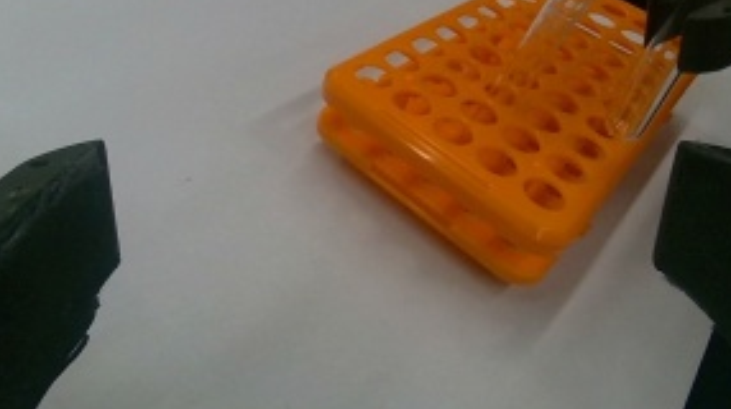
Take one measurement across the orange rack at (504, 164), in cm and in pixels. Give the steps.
Actual span ≈ 12.4 cm
Edges: (415, 26), (617, 183)
Span in the image = √((617 − 415)² + (183 − 26)²) = 256 px
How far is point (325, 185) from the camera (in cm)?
26.7
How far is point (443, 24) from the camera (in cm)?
30.4
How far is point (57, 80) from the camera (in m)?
0.28
